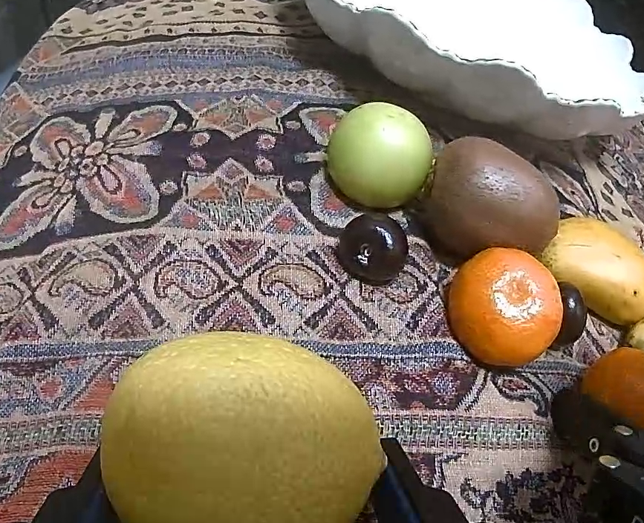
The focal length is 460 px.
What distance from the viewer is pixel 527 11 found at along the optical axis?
0.35 meters

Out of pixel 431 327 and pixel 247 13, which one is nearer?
pixel 431 327

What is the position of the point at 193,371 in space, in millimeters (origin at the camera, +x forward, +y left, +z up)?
(80, 24, -20)

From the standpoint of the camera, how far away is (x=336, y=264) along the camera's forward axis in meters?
0.19

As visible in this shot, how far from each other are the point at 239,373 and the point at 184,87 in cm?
21.3

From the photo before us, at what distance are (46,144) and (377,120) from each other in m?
0.17

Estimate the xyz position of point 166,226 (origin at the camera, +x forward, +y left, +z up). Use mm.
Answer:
(183, 64, 15)

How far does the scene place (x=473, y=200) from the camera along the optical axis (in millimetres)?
172

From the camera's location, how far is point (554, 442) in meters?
0.16

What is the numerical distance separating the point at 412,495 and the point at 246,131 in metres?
0.19

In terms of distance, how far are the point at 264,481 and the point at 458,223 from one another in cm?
13.3

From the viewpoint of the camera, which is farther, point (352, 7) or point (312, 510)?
point (352, 7)

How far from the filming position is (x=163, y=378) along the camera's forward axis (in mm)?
79

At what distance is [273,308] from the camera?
0.556 ft

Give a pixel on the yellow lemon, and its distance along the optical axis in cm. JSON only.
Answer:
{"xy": [241, 450], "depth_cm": 7.5}

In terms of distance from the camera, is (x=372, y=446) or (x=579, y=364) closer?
(x=372, y=446)

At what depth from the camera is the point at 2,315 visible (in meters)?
0.14

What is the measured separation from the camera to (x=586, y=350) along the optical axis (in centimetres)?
18.9
